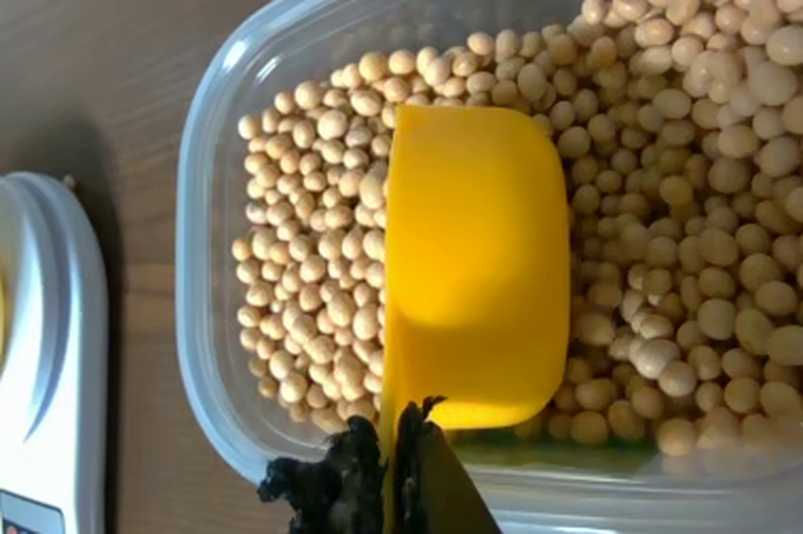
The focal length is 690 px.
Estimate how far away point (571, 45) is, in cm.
14.2
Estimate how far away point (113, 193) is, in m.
0.340
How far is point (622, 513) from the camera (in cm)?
11.1
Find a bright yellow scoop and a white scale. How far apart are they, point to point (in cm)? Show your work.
Bright yellow scoop: pixel (476, 231), depth ≈ 12.3 cm
White scale: pixel (22, 452), depth ≈ 32.9 cm
Difference in the image plane ≈ 21.4 cm
Depth difference = 32.9 - 12.3 = 20.6 cm
Straight-line distance = sqrt(difference in the image plane^2 + depth difference^2) = sqrt(21.4^2 + 20.6^2) = 29.7 cm
